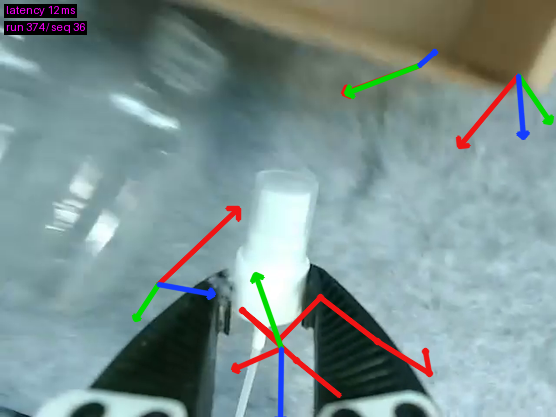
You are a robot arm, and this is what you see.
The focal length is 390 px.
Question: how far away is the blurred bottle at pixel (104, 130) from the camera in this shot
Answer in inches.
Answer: 5.9 inches

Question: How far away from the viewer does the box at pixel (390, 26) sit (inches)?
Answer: 5.0 inches

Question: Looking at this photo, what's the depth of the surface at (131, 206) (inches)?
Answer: 6.5 inches

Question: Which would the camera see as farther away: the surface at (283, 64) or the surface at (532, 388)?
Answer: the surface at (532, 388)

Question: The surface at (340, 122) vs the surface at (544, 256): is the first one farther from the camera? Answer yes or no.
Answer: no

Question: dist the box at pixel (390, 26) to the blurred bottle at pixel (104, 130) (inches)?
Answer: 4.3 inches

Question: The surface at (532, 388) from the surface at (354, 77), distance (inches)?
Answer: 7.4 inches

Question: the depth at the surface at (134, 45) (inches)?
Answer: 5.3 inches

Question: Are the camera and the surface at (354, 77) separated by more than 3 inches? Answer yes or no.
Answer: yes

